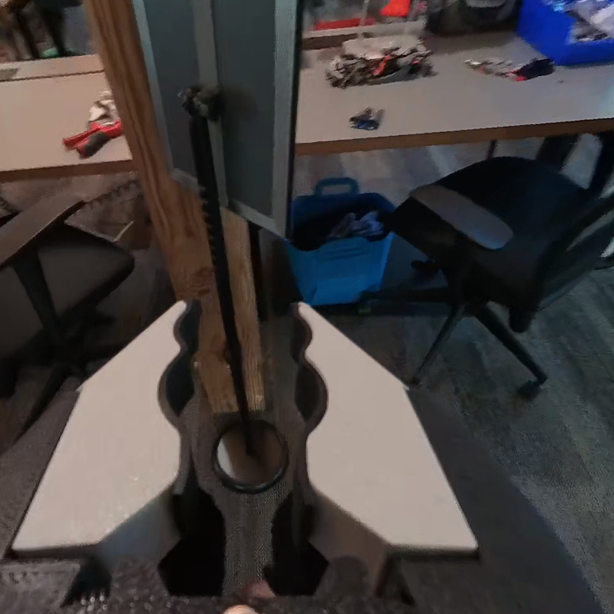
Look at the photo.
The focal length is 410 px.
**Question:** Which of the two, point (390, 552) or point (348, 227), is further from the camera?
**Answer:** point (348, 227)

**Question:** Which of the two, point (239, 67) or point (588, 325), is further from the camera?
**Answer:** point (588, 325)

**Question:** Which of the two, point (395, 348) or point (597, 161), is further from the camera?
**Answer:** point (395, 348)

**Question:** Please report the distance between the lens and point (204, 581).
**Answer:** 3.2 feet

**Question:** Say how far point (390, 552) is from point (395, 348).
**Answer:** 5.1 feet

